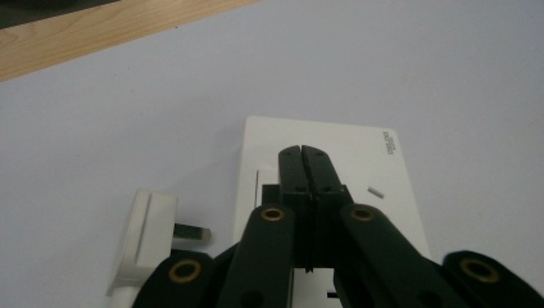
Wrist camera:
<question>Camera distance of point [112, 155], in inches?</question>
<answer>6.2 inches</answer>
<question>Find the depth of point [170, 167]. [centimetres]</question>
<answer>15.6 centimetres</answer>
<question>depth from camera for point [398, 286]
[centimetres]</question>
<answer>4.9 centimetres</answer>
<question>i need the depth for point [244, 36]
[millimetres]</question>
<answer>229 millimetres</answer>
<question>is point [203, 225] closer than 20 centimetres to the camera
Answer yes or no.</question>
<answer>Yes</answer>
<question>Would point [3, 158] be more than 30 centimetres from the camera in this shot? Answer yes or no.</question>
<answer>No</answer>
